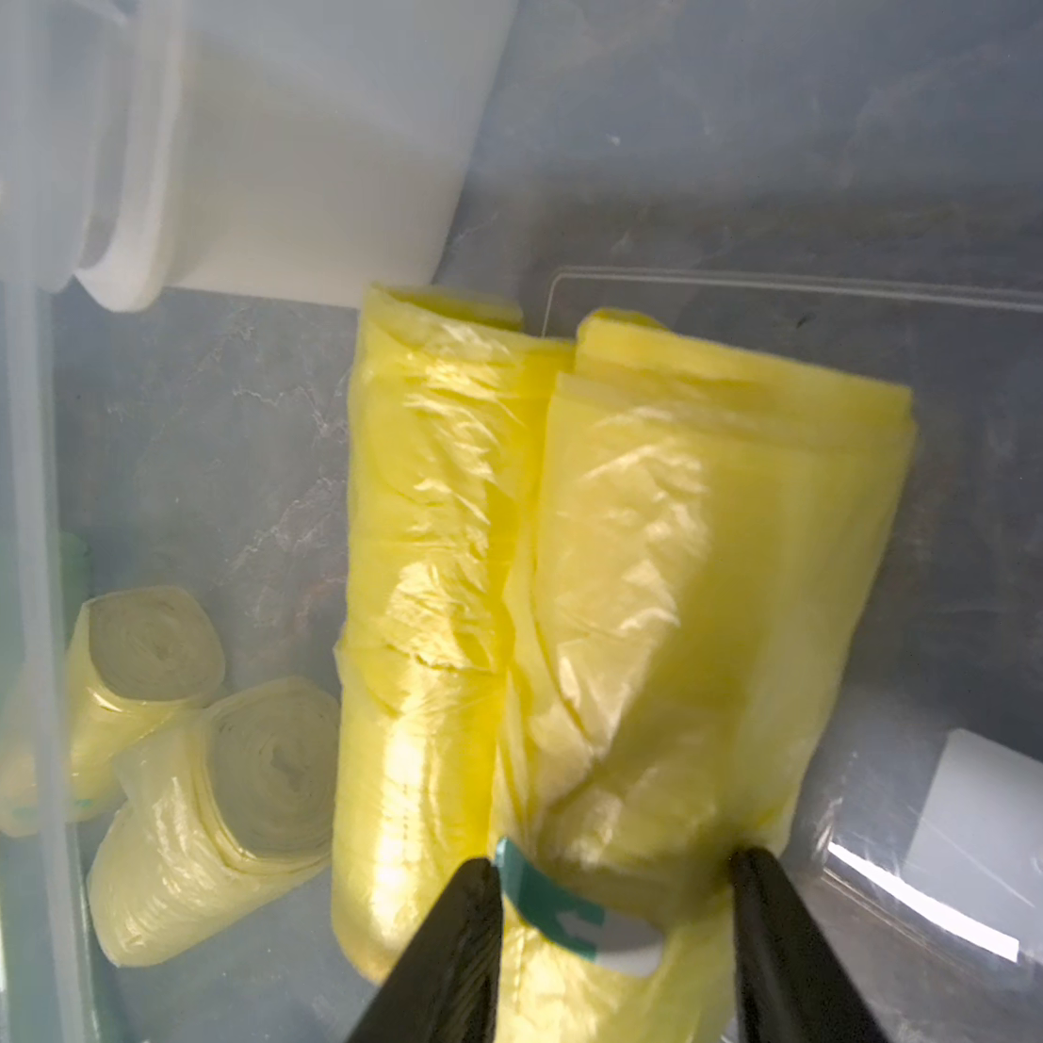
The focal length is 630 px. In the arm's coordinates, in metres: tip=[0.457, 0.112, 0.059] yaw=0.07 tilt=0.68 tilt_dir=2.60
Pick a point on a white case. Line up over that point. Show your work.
White case: at (308, 147)
Where the gripper would land: (615, 909)
Error right in the image ~ -0.070 m
Error up in the image ~ 0.118 m
Image right, in the arm's axes = (cos(yaw), sin(yaw)) = (cos(0.07), sin(0.07)) = (0.998, 0.070)
Image up, in the arm's axes = (-sin(yaw), cos(yaw)) = (-0.070, 0.998)
Move = error right * image right + error up * image up = -0.070 * (0.998, 0.070) + 0.118 * (-0.070, 0.998) = (-0.078, 0.113) m
Goal = tip + move = (0.457, 0.112) + (-0.078, 0.113) = (0.379, 0.225) m
Distance to move = sqrt((-0.078)**2 + 0.113**2) = 0.137 m
Lined up before the move (within 0.02 m)? 0.137 >= 0.02, so no
